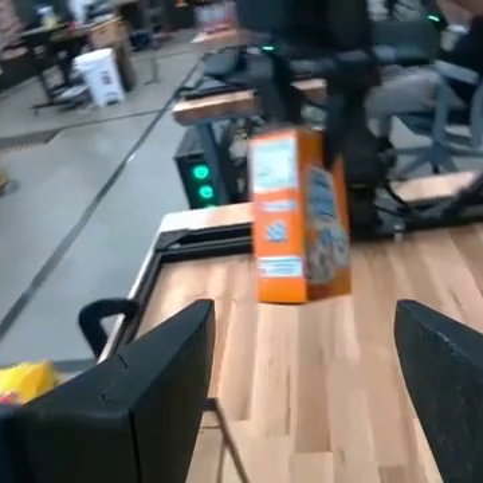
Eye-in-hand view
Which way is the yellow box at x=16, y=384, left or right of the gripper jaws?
left
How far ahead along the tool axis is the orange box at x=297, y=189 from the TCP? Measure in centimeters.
19.5
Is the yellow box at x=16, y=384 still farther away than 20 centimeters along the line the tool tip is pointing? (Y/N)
N.
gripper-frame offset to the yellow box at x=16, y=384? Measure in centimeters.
left 14.4, down 9.0, forward 9.0
